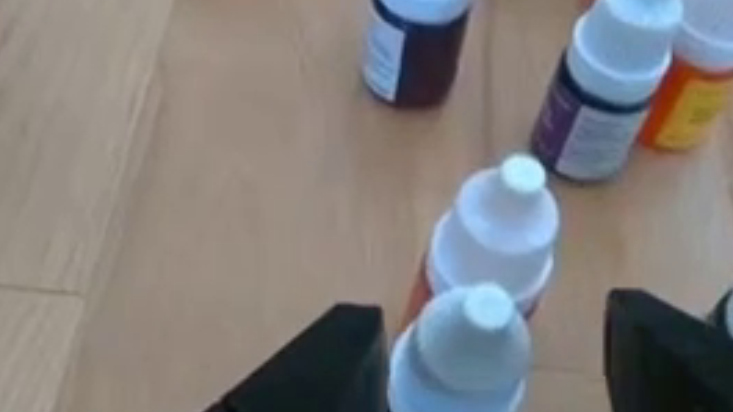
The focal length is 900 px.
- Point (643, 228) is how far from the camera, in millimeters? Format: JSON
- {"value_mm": 170}
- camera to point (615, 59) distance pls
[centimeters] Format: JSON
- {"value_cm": 15.0}
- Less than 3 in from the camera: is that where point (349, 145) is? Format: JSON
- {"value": false}
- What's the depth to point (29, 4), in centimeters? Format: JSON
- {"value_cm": 18.8}
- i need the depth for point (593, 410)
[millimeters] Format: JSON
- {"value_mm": 149}
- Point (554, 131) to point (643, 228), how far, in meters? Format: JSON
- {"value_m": 0.026}
